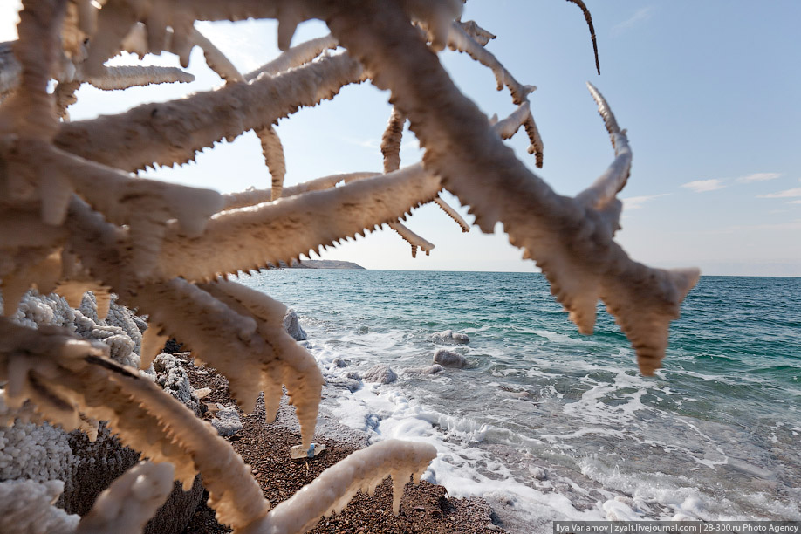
Q: From the camera, how far is the salt-crusted rock seen at (175,380)?
A: Approximately 92.3 inches.
Q: Camera distance of the point at (228,332)?
A: Approximately 30.2 inches.
Q: Give the depth of the point at (287,252) relative to the camera.
A: Approximately 28.9 inches.
Q: Does the point at (146,144) lie beyond 10 inches of the camera? Return a boolean.
A: True
Q: I'd like the distance from the camera to the point at (225,122).
A: Approximately 28.8 inches.
Q: How far is the point at (228,332) located from the salt-crusted rock seen at (175,380)?
A: Approximately 74.6 inches.
Q: Report the point-to-point distance between the point at (146,144) and the point at (287,252).
A: Approximately 11.3 inches.
